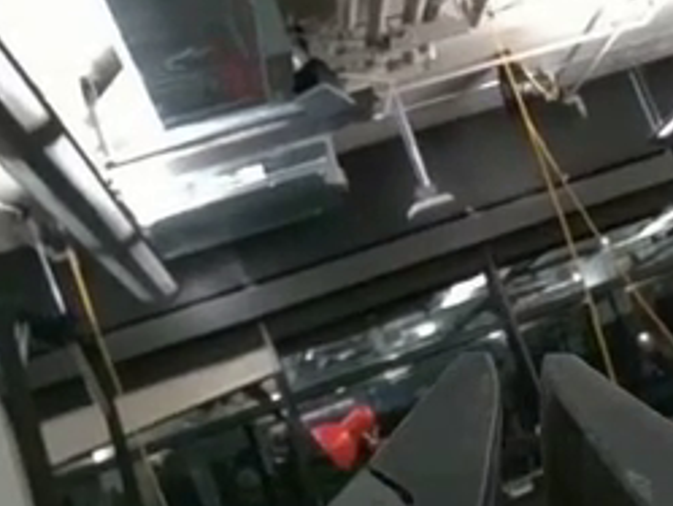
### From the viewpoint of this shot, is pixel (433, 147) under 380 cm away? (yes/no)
No.

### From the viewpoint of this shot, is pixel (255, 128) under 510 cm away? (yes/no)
Yes.

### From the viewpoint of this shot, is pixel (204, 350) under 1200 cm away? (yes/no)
Yes.

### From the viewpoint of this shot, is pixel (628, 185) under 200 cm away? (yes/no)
No.

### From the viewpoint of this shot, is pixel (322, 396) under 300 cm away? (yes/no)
No.

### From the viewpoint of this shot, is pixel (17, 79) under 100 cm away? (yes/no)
No.

